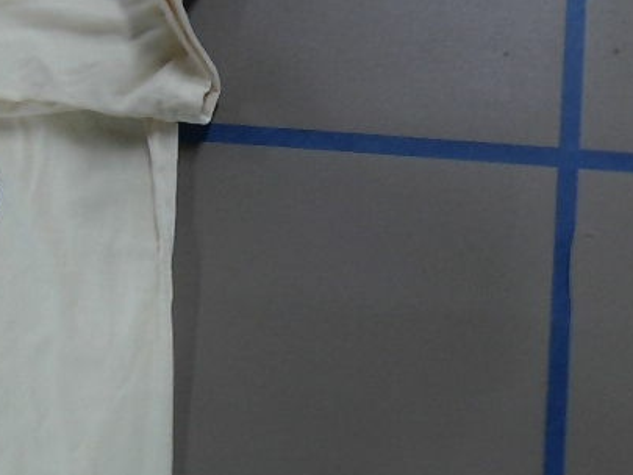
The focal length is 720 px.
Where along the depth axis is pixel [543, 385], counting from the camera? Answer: Roughly 33.9 centimeters from the viewpoint.
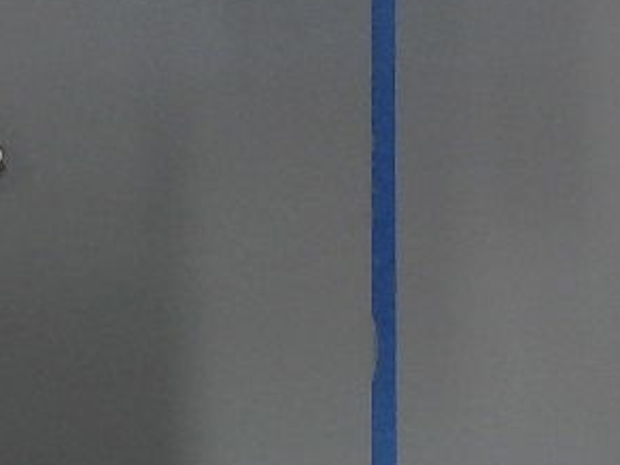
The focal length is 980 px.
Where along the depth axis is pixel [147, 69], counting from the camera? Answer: Roughly 39.4 centimeters from the viewpoint.
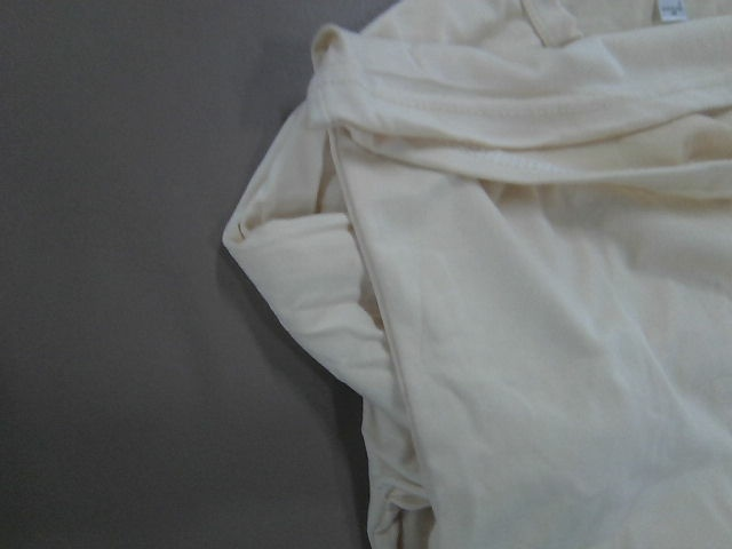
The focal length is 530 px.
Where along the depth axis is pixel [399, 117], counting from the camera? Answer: Roughly 18.1 centimeters from the viewpoint.
